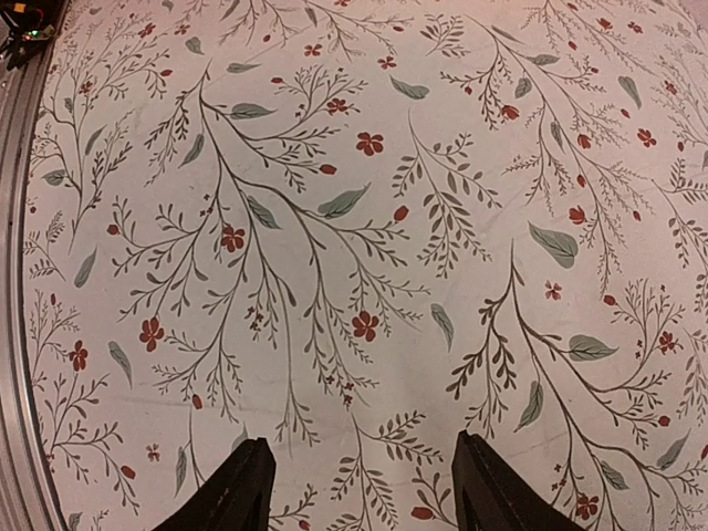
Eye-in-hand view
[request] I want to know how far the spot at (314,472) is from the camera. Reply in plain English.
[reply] Roughly 6.6in from the viewpoint.
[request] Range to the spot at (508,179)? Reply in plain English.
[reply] It's 7.9in away.
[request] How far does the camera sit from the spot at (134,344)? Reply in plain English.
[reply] 7.5in.
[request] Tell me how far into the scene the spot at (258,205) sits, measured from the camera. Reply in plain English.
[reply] I'd say 8.2in.
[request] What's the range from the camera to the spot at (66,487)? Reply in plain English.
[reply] The camera is 6.6in from the spot at (66,487).
